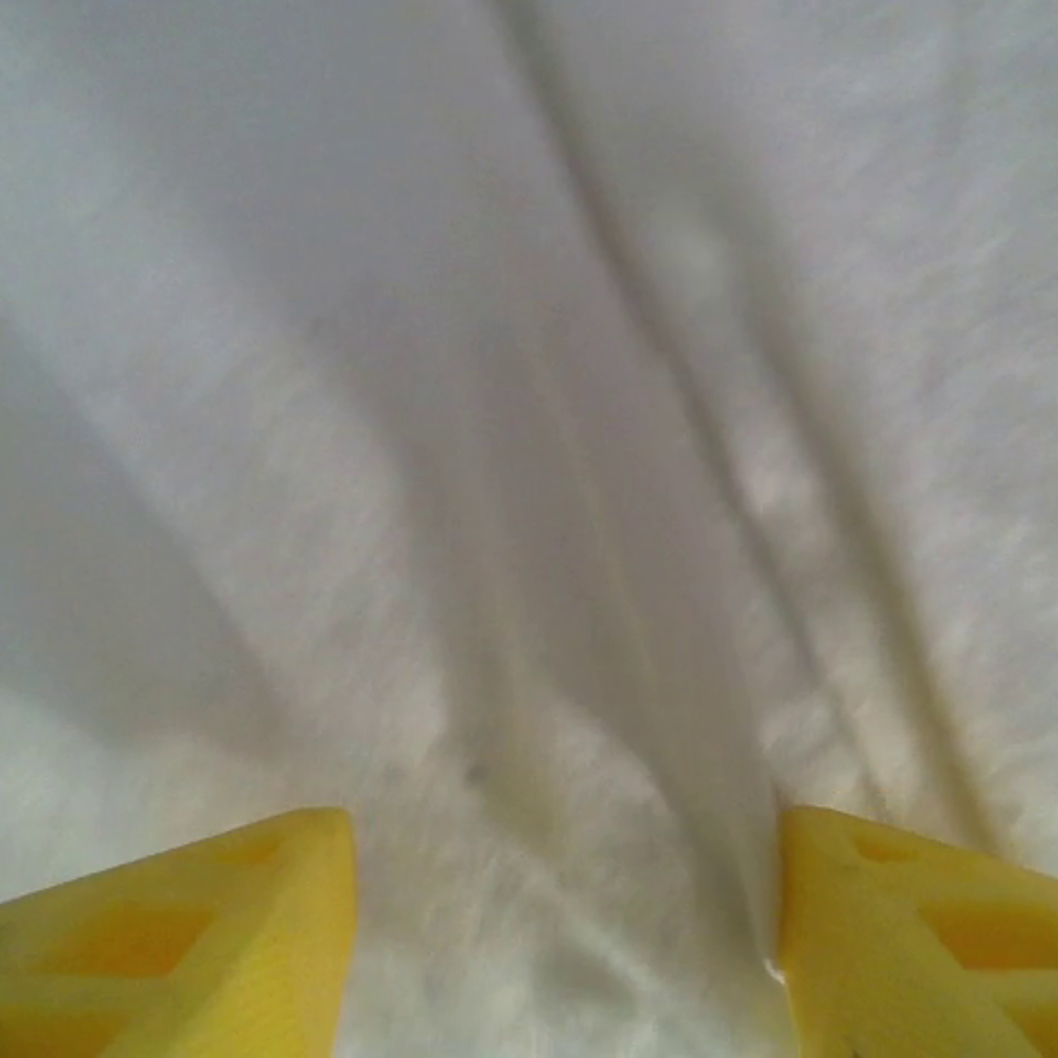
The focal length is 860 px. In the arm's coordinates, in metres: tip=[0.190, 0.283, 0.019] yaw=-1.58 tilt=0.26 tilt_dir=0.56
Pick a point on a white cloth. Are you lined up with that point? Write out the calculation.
White cloth: at (314, 353)
Going straight down, the gripper lands at: (565, 836)
Gap right in the image ≈ -0.025 m
Gap up in the image ≈ 0.053 m
Image right, in the arm's axes = (cos(yaw), sin(yaw)) = (cos(-1.58), sin(-1.58)) = (-0.009, -1.000)
Image up, in the arm's axes = (-sin(yaw), cos(yaw)) = (1.000, -0.009)
Move = gap right × image right + gap up × image up = -0.025 × (-0.009, -1.000) + 0.053 × (1.000, -0.009) = (0.053, 0.025) m
New position = tip + move = (0.190, 0.283) + (0.053, 0.025) = (0.243, 0.308) m
Distance to move = √(0.053² + 0.025²) = 0.059 m
Lined up (within 0.02 m)? 0.059 ≥ 0.02, so no
